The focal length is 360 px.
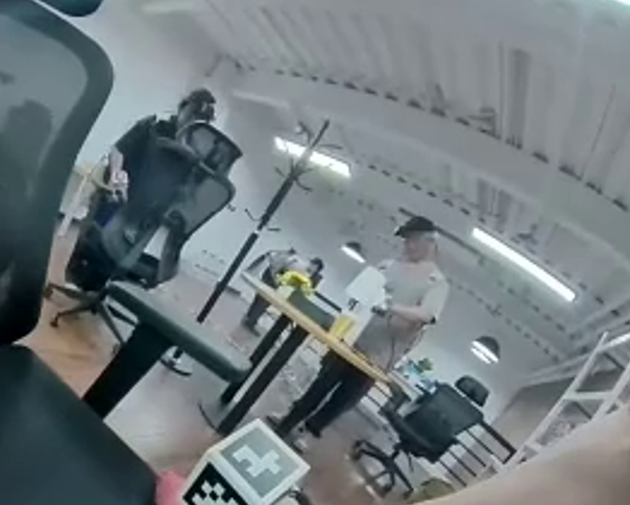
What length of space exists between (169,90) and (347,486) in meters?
4.08

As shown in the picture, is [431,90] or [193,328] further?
[431,90]

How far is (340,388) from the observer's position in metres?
2.23

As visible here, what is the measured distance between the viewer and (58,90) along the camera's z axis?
0.46m

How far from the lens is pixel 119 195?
60.36 inches

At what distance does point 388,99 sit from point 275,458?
3881 millimetres

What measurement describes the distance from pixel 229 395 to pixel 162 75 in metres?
3.44

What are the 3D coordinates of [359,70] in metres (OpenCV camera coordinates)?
(0.471, -1.650, 3.588)

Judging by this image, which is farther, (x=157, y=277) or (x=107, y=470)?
(x=157, y=277)

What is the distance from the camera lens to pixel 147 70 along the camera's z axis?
140.59 inches

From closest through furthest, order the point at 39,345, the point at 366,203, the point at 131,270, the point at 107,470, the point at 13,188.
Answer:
the point at 107,470
the point at 13,188
the point at 39,345
the point at 131,270
the point at 366,203

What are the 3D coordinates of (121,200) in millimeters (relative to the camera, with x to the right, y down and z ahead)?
(-827, -277, 1528)

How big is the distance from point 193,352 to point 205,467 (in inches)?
7.16

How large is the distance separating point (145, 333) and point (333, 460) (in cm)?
230.5

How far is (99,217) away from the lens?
1551mm

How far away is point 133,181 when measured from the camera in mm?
1515

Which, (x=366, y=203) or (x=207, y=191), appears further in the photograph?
(x=366, y=203)

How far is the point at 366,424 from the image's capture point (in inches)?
143.47

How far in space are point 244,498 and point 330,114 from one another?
4.04m

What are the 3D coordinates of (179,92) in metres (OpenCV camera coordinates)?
(-1.341, -1.838, 3.969)

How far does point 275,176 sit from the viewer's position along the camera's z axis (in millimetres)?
4675

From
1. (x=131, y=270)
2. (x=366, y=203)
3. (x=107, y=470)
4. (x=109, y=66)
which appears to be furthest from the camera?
(x=366, y=203)

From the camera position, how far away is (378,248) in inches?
201.10
